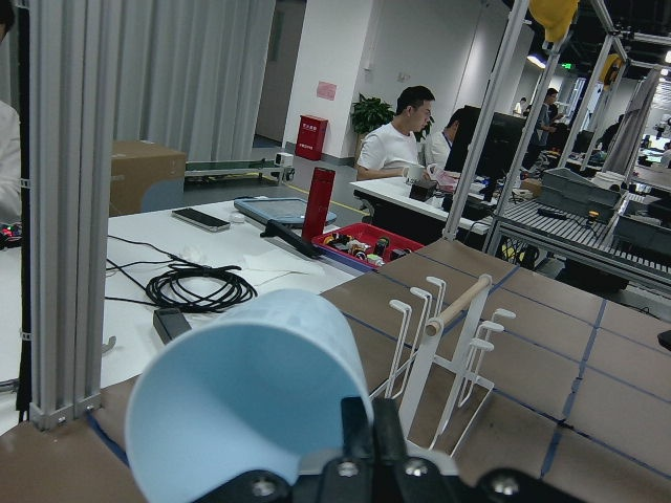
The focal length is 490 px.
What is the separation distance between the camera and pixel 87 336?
507 mm

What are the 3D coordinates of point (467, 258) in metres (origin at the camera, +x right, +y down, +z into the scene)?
(0.367, 0.014, 1.386)

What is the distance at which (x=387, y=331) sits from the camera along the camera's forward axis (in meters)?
0.883

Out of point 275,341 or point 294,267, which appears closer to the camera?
point 275,341

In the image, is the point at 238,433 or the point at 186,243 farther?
the point at 186,243

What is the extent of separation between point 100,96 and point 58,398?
31.1cm

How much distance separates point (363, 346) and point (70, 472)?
46.2 centimetres

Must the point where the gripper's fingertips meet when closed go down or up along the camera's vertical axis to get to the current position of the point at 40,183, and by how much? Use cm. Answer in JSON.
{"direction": "up", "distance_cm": 11.8}

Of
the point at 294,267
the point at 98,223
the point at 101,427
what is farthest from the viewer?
the point at 294,267

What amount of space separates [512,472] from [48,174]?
43.4 cm

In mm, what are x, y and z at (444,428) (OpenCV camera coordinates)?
(141, 233, 649)

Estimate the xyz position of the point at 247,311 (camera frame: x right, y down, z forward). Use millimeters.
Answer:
(-33, 22, 180)

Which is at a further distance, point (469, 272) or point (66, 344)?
point (469, 272)

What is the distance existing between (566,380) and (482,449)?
0.987 feet

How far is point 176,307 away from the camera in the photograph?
3.045 feet

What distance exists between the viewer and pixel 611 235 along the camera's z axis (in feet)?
6.903

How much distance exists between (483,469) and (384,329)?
0.329 m

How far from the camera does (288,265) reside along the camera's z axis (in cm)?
125.6

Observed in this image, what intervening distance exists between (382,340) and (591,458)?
354mm

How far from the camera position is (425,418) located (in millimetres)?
671

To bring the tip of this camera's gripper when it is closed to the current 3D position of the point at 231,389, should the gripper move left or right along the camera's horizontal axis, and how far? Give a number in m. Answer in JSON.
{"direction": "left", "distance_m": 0.058}

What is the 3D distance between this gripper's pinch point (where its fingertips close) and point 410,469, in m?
0.049

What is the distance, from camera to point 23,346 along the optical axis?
0.496 meters

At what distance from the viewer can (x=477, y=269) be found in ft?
4.292

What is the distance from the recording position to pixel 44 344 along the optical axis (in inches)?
18.52

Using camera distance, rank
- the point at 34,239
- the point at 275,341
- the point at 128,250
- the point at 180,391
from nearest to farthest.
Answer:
the point at 180,391 < the point at 275,341 < the point at 34,239 < the point at 128,250

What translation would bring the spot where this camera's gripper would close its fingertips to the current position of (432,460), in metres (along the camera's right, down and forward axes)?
(0.011, -0.007, -0.042)
